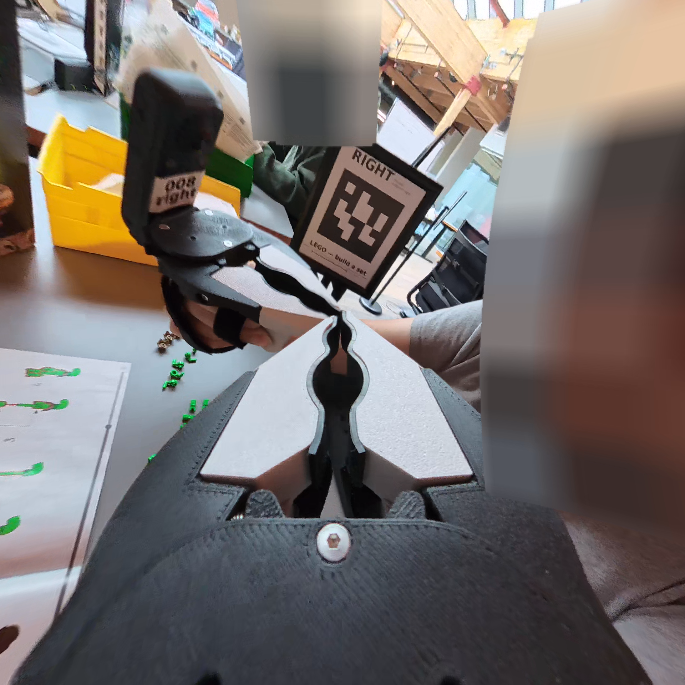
- Would the surface at <66, 101> be farther from the viewpoint than the surface at <378, 401>? Reply YES or NO.
= YES.
- Give me the depth of the surface at <56, 176>. [m] Digits only.
= 0.415
- Please tell me the depth of the surface at <49, 611> as seen from the camera. [m] Digits only.
= 0.182
- Camera distance of the surface at <24, 440>, in m? Digits only.
= 0.238
- Between the surface at <66, 101> and the surface at <378, 401>, how far is it, in m? Digits only.
= 1.050
- What is the depth value of the surface at <1, 329>, in m? Digits only.
= 0.287
- Give the depth of the surface at <123, 371> relative to the camera. [m] Digits only.
= 0.322
